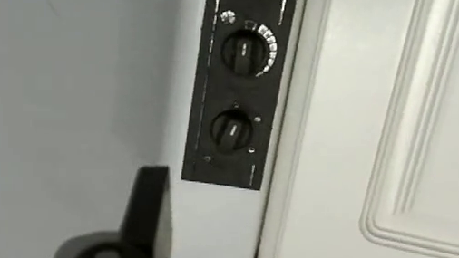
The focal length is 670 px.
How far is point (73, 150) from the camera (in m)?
0.328
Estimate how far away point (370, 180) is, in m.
0.418
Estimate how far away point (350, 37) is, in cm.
38.7
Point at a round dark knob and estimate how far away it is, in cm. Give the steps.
Position in the image: (244, 48)
Opposite edges: (222, 52), (268, 52)
Apparent size = 268 - 222 = 46 px
Real size ~ 2.7 cm
Distance from the camera = focal length * real size / apparent size = 670 * 2.7 / 46 = 39.3 cm
